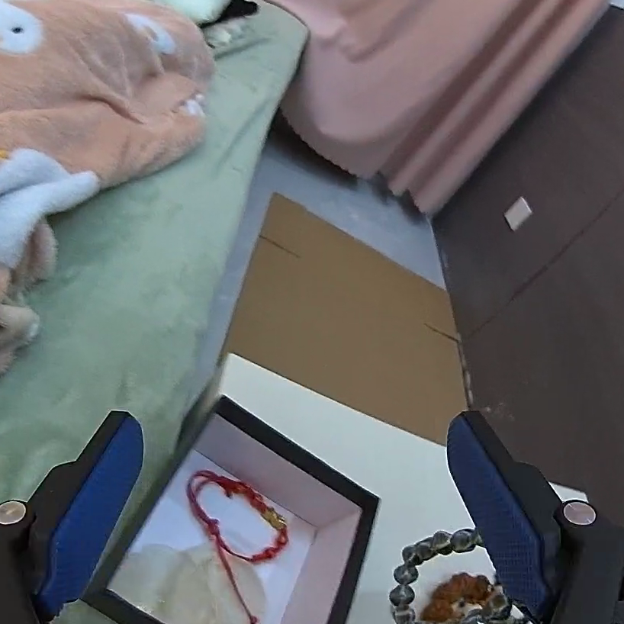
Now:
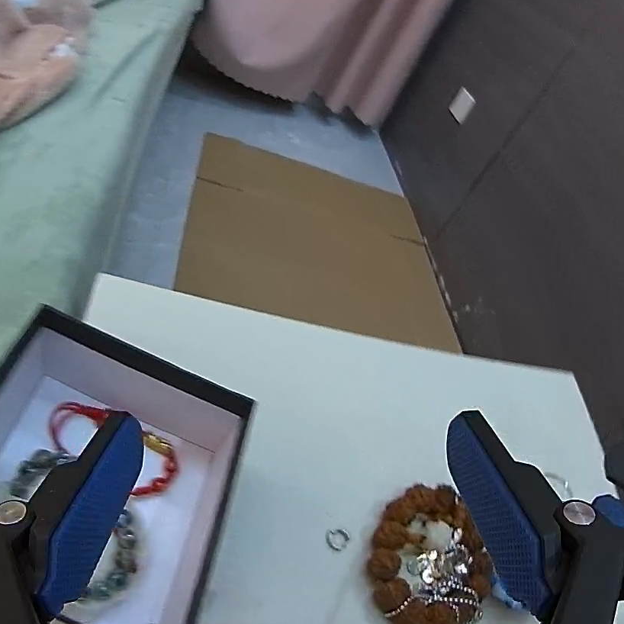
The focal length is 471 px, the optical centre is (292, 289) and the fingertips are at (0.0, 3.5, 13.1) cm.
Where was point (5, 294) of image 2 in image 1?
[143, 355]
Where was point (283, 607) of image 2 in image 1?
out of view
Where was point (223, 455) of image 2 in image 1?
[335, 534]
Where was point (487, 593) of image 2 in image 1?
out of view
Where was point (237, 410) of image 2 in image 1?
[358, 501]
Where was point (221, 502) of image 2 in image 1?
[352, 576]
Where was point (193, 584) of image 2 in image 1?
out of view
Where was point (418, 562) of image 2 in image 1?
out of view
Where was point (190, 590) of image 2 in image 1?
out of view
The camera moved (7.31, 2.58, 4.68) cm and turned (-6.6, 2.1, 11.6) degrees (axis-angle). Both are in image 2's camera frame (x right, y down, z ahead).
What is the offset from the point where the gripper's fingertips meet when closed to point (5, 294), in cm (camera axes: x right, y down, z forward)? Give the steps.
In image 1: (143, 355)
Lens distortion: too large to triangulate
Estimated depth ≈ 24.4 cm
Right of the camera ≈ -17.1 cm
Down from the camera ≈ 0.3 cm
Offset = (right, down, depth) - fingertips = (-17.1, 0.3, 24.4) - (0.0, 3.5, 13.1) = (-17.1, -3.2, 11.3) cm
Between the fingers? no
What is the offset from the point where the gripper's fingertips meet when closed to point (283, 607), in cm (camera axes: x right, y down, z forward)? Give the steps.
In image 1: out of view, so can't triangulate
Estimated depth ≈ 19.2 cm
Right of the camera ≈ -0.4 cm
Down from the camera ≈ 15.5 cm
Offset = (right, down, depth) - fingertips = (-0.4, 15.5, 19.2) - (0.0, 3.5, 13.1) = (-0.4, 12.0, 6.1) cm
Between the fingers? no
